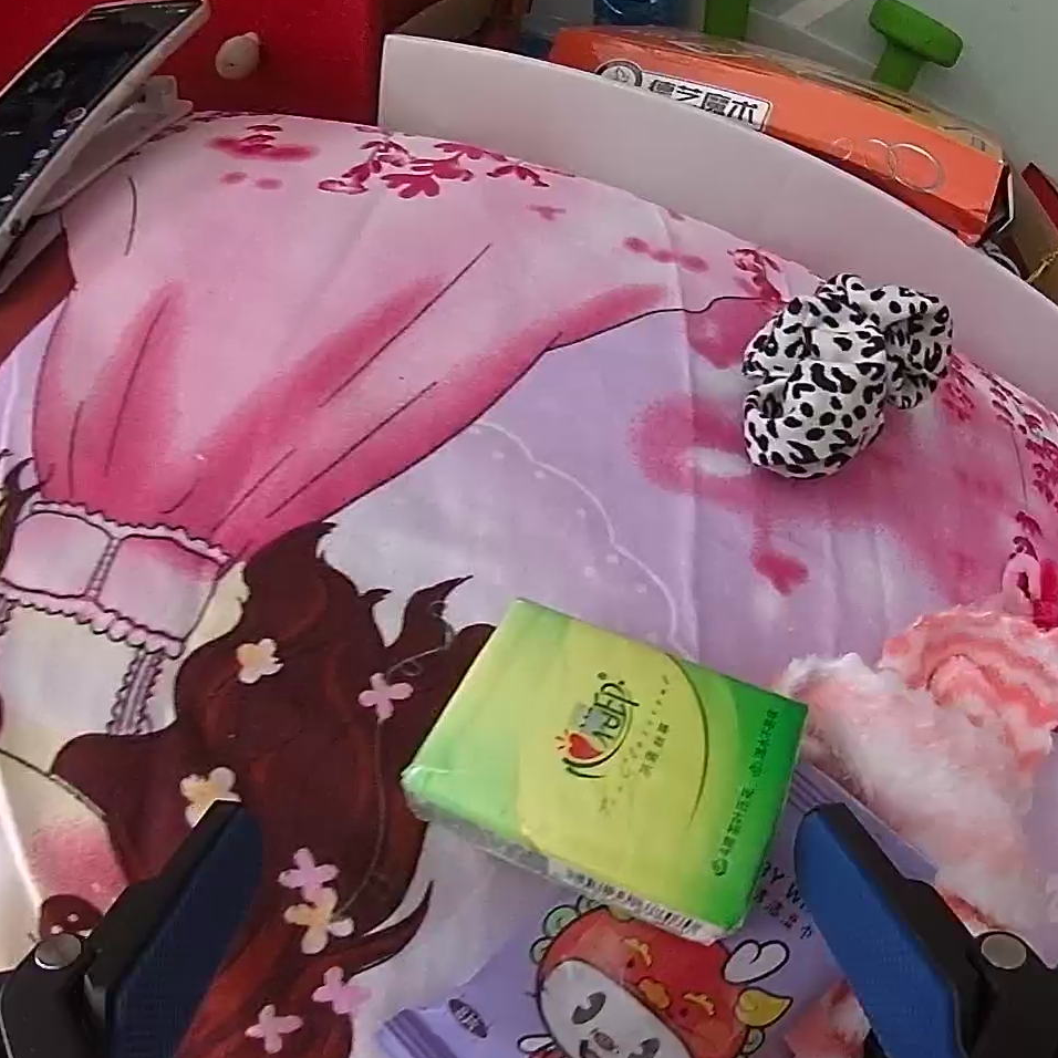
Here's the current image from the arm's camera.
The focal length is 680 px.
Can you tell me which is farther away, the green tissue pack seen at [607, 768] or the pink printed sheet seen at [308, 392]? the pink printed sheet
Tell me if the green tissue pack seen at [607, 768] is wider than 10 centimeters. no
the purple cartoon tissue pack seen at [584, 1056] vs the stand seen at [107, 157], which is further away the stand
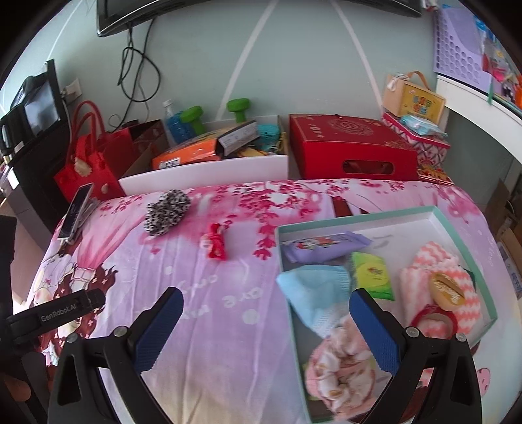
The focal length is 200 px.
Tell me if the red bow seen at [215, 245] is wider than 2 centimeters. yes
the red bow seen at [215, 245] vs the spotted scrunchie seen at [167, 211], which is further away the spotted scrunchie
